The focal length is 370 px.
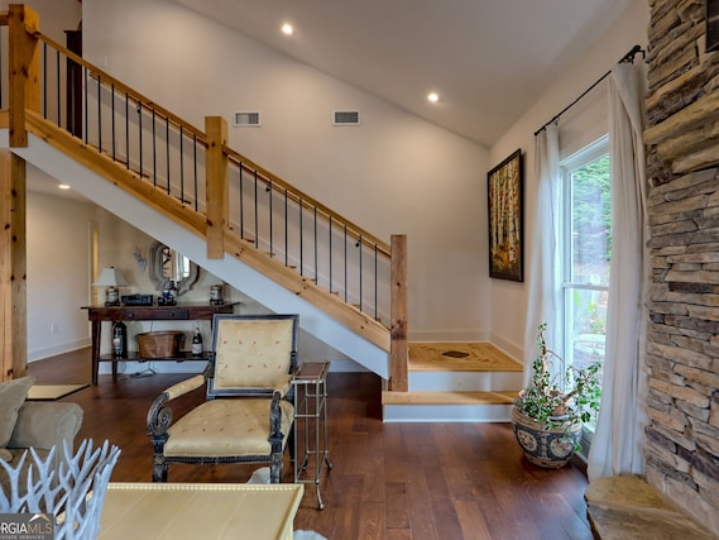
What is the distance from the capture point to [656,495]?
1833 millimetres

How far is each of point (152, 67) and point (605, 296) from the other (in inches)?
224

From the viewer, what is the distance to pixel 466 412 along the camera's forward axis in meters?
3.32

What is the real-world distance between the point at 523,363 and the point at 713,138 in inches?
95.4

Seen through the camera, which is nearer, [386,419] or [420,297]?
[386,419]

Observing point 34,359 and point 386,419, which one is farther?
point 34,359

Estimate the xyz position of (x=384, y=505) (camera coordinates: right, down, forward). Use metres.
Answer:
(0.15, 1.38, 2.19)

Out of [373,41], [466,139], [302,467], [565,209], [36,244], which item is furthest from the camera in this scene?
[36,244]

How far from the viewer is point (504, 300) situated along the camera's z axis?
435 cm

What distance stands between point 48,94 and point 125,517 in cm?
655

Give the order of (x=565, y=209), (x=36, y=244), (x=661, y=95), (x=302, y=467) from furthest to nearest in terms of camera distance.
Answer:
(x=36, y=244) > (x=565, y=209) > (x=302, y=467) > (x=661, y=95)

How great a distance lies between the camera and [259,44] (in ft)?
15.9

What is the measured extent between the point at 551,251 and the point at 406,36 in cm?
229

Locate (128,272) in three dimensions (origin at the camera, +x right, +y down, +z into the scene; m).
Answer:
(-2.98, 0.03, 5.02)

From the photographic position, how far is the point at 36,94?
3.60 m

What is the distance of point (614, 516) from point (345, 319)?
226cm

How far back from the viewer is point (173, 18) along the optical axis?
4879 mm

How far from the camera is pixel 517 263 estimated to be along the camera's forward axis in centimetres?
390

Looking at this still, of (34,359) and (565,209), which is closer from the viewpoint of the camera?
(565,209)

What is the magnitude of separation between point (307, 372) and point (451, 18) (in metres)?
2.86

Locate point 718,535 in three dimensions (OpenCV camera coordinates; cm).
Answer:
(153, 113, 152)

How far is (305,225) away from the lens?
4.91 m

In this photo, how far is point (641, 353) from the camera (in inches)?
77.7
